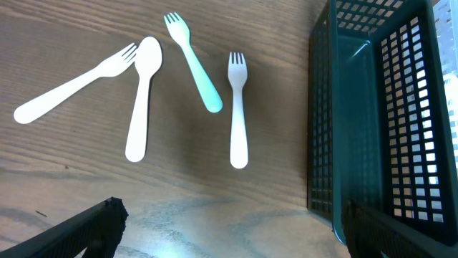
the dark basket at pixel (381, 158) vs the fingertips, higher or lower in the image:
higher
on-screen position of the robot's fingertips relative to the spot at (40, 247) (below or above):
above
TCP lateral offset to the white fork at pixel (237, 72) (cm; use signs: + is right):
+1.0
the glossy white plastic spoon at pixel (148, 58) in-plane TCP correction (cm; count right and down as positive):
[-10.8, -2.2]
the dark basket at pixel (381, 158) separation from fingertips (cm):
29.5
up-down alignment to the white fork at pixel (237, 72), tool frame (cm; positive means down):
-0.2
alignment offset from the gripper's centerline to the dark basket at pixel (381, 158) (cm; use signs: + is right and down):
[+20.2, +10.0]
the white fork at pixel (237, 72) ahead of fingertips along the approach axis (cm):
24.5
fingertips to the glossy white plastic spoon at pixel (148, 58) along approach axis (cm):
24.3
